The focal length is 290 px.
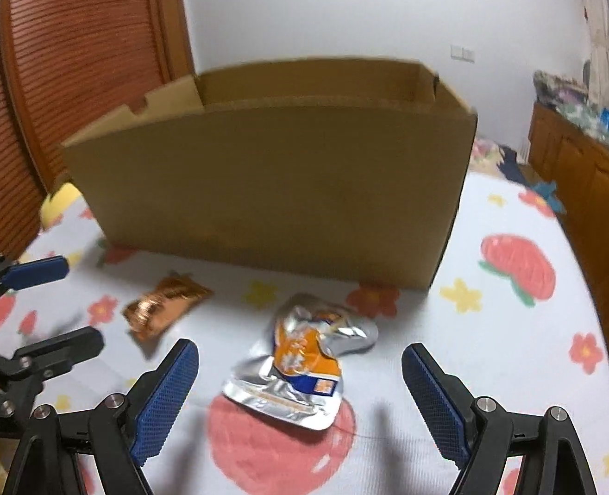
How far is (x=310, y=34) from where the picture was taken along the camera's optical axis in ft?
5.033

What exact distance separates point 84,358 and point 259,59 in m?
2.170

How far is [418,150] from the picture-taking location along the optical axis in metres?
0.115

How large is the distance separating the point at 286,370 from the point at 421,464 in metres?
0.088

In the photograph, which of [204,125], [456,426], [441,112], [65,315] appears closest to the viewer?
[456,426]

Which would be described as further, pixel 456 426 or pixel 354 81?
pixel 354 81

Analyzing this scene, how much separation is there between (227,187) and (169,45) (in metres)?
1.280

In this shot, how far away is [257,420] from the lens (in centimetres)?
12.8

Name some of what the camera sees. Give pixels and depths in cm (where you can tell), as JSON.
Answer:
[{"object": "copper foil packet", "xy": [166, 303], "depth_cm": 16.7}, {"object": "wooden sideboard", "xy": [608, 208]}, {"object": "open cardboard box", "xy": [279, 185], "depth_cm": 15.0}, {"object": "ribbed wooden panel", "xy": [58, 51]}]

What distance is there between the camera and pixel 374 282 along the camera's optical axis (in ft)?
0.616

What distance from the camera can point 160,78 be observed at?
96.6cm

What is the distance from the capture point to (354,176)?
13.4cm

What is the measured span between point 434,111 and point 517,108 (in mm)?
2162

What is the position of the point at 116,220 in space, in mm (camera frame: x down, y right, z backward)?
(-27, -171, -218)

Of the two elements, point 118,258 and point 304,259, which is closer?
point 304,259

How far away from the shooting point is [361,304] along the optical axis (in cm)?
17.9

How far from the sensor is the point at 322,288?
0.191 meters

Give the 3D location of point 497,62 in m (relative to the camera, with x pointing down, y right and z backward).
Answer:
(-1.249, 1.275, -1.261)
